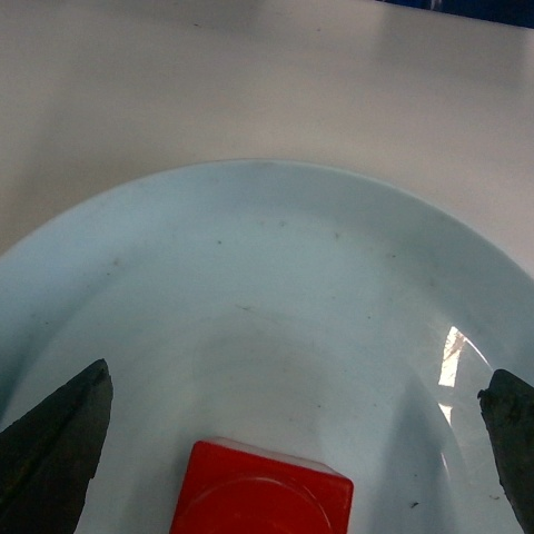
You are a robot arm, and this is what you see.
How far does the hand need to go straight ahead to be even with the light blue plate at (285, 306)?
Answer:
Approx. 3.1 centimeters.
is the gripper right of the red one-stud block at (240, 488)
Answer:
Yes.
